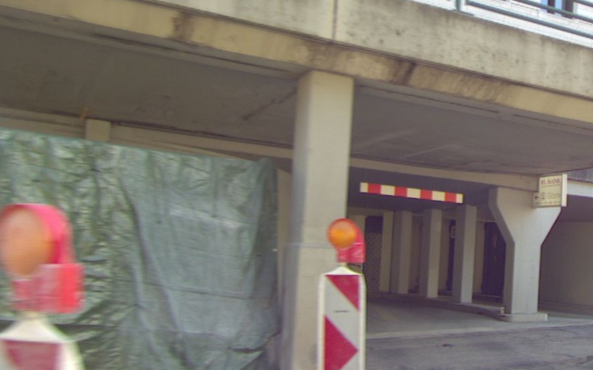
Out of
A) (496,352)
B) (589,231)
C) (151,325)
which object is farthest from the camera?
(589,231)

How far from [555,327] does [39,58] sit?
8269 mm

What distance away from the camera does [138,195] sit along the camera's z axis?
4926 millimetres

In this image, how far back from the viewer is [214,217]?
220 inches

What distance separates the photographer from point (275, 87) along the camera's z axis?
25.2 feet

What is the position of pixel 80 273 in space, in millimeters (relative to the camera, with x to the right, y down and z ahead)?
(-590, 243, 2113)

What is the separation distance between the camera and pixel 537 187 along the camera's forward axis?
491 inches

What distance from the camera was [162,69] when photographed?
24.2 feet

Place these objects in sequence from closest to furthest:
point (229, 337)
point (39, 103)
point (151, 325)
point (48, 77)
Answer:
1. point (151, 325)
2. point (229, 337)
3. point (48, 77)
4. point (39, 103)

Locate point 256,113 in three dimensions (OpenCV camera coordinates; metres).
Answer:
(-0.46, -0.86, 9.18)

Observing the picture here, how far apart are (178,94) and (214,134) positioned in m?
2.35

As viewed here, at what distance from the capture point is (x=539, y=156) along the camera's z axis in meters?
10.3

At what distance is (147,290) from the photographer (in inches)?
193

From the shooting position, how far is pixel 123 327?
4776 mm

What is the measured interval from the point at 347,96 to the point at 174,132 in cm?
486

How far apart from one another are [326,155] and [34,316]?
2.80m

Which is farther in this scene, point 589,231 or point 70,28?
point 589,231

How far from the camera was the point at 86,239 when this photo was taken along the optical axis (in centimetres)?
452

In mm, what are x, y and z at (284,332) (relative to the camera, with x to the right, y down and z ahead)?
(-95, 1229, 6107)

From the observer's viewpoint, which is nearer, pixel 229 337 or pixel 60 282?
pixel 60 282

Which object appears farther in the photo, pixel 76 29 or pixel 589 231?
pixel 589 231

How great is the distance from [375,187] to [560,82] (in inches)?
211

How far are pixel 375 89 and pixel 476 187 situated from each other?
20.3ft
